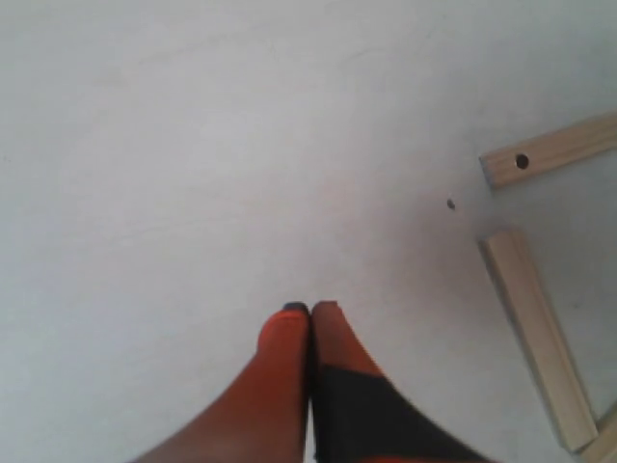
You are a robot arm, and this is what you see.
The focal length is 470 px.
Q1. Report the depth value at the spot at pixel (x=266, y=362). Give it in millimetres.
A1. 86

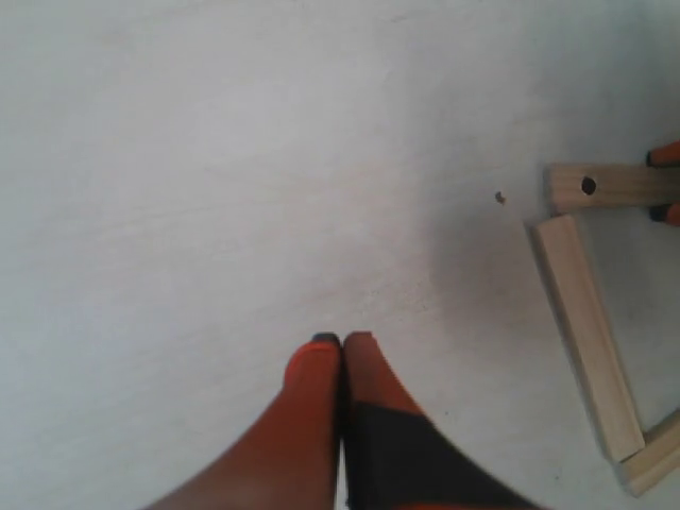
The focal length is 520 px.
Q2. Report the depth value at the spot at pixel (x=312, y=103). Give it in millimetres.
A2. 208

